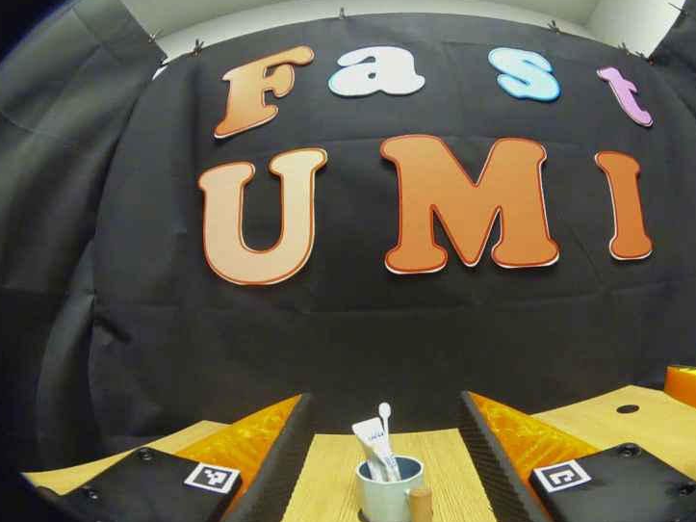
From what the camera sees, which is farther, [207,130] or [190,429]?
[207,130]

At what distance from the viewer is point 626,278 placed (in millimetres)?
543

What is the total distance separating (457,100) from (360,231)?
0.45m

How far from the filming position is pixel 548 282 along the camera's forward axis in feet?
1.88

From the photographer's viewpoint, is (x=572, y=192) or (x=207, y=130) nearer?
(x=572, y=192)

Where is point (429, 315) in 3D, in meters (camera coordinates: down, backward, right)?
(0.129, -0.603, 0.167)

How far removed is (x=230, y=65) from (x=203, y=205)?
1.999 feet

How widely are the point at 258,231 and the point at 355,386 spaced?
44.6 centimetres

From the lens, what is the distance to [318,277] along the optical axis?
62.9 centimetres

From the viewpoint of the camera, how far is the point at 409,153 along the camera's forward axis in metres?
0.62

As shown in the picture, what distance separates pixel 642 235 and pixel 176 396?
4.436ft

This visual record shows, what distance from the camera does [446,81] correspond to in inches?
24.91

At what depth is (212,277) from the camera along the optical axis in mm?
664

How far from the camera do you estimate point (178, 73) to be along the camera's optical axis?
2.738 feet

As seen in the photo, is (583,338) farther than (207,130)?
No

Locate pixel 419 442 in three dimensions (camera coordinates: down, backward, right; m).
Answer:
(0.457, -0.548, 0.143)

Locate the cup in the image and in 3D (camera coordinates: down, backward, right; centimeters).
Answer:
(389, 492), at (33.1, -27.5, 3.9)

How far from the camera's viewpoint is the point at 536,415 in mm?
563
